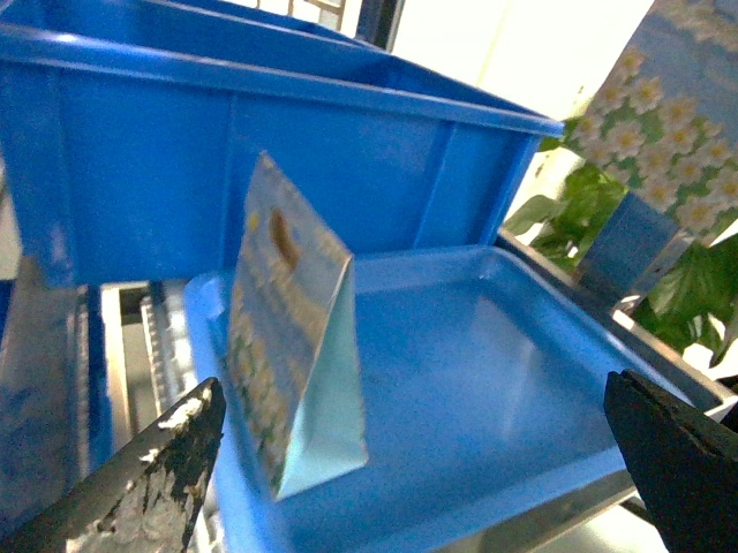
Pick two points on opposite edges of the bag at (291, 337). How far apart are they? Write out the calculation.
Actual size ≈ 17.5 cm
Opposite edges: (279, 170), (303, 489)
Size in the image = √((303 - 279)² + (489 - 170)²) = 320 px
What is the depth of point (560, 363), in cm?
43.2
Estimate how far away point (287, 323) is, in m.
0.23
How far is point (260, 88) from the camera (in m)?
0.31
